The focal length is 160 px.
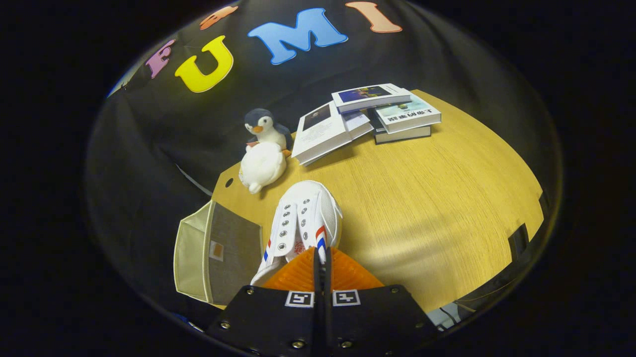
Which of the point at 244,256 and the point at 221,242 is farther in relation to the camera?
the point at 244,256

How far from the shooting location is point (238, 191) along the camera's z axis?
1.898ft

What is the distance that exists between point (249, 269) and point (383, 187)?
0.353 m

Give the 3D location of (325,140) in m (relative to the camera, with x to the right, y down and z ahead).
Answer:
(0.008, -0.122, 0.377)

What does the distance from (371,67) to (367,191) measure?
1.990 feet

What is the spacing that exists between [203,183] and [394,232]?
45.77 inches

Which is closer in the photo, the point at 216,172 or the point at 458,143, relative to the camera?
the point at 458,143

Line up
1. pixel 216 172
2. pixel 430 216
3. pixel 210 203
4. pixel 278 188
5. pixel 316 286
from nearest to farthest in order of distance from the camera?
pixel 316 286 < pixel 430 216 < pixel 210 203 < pixel 278 188 < pixel 216 172

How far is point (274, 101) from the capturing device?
0.611 meters

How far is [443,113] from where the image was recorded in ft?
1.175

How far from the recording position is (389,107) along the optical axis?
38.4 cm

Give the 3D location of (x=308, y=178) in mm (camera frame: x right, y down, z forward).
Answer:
(-37, -19, 445)

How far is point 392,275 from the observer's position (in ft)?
0.705

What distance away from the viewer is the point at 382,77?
0.519 metres

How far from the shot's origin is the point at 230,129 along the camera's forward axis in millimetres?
680

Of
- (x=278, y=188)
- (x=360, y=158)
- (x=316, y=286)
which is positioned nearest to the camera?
(x=316, y=286)

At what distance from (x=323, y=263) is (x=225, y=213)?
11.06 inches

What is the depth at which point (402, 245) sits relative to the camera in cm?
24.1

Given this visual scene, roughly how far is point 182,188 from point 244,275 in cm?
92.0

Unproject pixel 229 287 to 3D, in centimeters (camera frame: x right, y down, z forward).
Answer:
(-16.8, 21.4, 20.0)

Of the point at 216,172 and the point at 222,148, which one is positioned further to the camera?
the point at 216,172

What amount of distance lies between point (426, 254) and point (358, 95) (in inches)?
19.61

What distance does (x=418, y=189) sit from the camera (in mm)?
288
